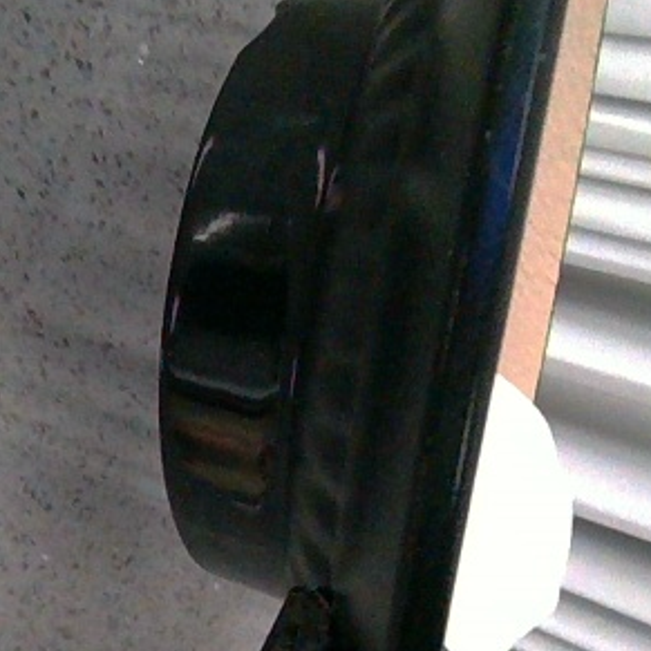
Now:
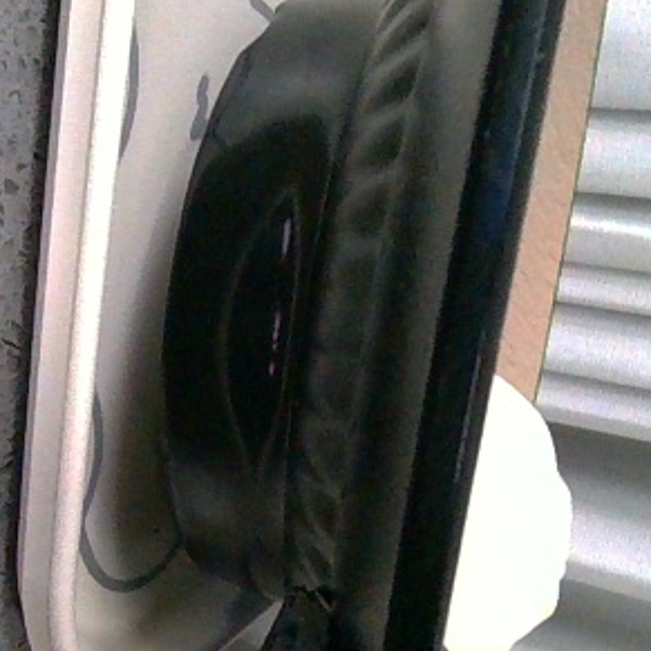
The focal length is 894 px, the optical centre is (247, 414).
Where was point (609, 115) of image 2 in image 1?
[622, 40]
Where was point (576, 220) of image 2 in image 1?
[590, 114]
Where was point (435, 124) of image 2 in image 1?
on the gripper
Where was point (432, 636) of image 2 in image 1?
on the gripper
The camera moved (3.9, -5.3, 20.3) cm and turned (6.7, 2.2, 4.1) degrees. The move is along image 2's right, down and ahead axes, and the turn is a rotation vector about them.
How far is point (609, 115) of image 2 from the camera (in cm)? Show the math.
In image 1: (622, 40)
Lens distortion: small
Corrected for the turn = (622, 40) rotated by (-6.7, -2.2, -4.1) degrees = (545, 139)
Parallax in x = 545 - 609 = -64 px
Pixels from centre = 545 - 247 = 298 px
Depth = (focal length × move right - pixels from centre × move ahead) / parallax = (894 × 3.9 - 298 × 20.3) / (-64) = (3486.6 - 6049.4) / (-64) = -2562.8 / (-64) = 40.0 cm
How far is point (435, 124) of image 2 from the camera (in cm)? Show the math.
In image 1: it moves with the camera, so can't triangulate
Depth ≈ 7.0 cm
